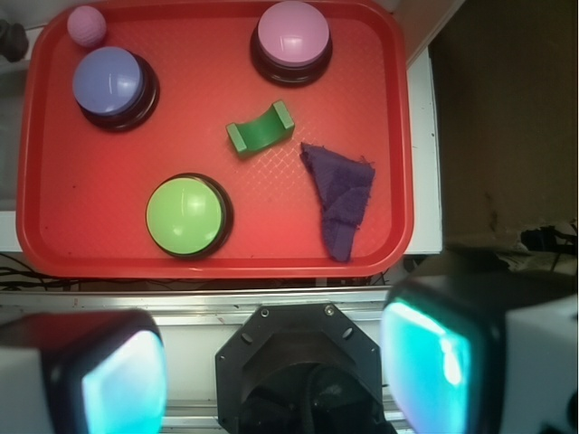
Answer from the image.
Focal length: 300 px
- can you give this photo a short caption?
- a robot's view of a red tray holding a few colorful items.
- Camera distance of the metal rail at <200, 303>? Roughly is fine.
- About 0.29 m.
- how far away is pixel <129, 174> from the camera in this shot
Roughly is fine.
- About 0.30 m.
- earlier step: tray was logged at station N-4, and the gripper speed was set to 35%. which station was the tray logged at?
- the tray was logged at station N-4.
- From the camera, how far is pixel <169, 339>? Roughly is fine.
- About 0.29 m.
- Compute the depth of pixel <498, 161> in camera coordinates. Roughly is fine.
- About 0.30 m.
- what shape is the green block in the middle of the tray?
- it's a curved bridge or arch shape with a scooped-out side.
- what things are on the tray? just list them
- three buttons, a ball, a green block, a purple cloth
